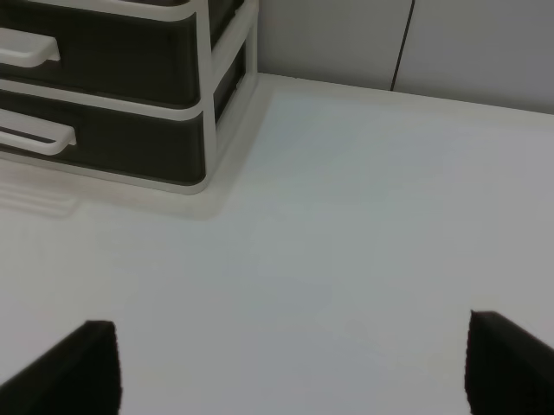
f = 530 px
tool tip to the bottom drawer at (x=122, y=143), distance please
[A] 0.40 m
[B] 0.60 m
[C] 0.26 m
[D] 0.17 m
[A] 0.40 m
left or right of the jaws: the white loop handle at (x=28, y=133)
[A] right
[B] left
[B] left
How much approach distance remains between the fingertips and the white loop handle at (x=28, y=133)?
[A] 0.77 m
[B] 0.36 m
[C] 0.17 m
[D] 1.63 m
[B] 0.36 m
